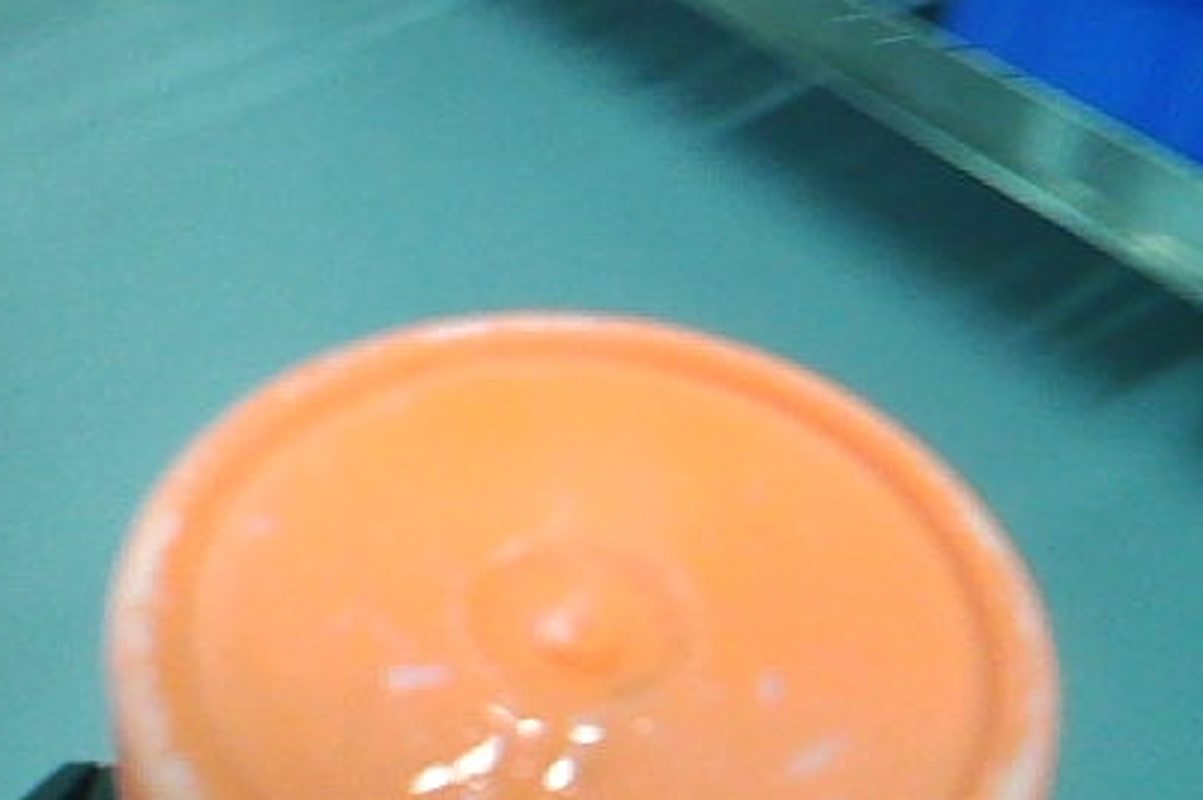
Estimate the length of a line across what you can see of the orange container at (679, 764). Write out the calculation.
Actual size ≈ 5.2 cm
Edge pixels: (114, 764), (1052, 764)
Apparent size = 1052 − 114 = 938 px
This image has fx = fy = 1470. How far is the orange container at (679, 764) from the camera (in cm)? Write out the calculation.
Depth = focal length × actual size ÷ apparent size = 1470 × 5.2 ÷ 938 = 8.1 cm
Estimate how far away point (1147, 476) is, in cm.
149.5
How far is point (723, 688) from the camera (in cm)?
8.3
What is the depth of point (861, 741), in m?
0.082
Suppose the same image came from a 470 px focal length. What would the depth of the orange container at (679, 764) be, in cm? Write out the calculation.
Depth = focal length × actual size ÷ apparent size = 470 × 5.2 ÷ 938 = 2.6 cm
